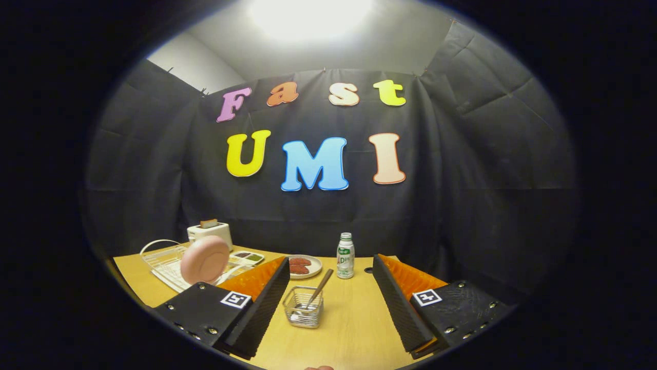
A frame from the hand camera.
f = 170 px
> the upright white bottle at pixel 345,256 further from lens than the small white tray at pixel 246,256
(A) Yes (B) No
(B) No
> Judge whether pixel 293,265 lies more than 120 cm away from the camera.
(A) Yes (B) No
(B) No
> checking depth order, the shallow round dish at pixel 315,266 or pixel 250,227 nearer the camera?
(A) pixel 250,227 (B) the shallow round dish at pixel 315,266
(B) the shallow round dish at pixel 315,266
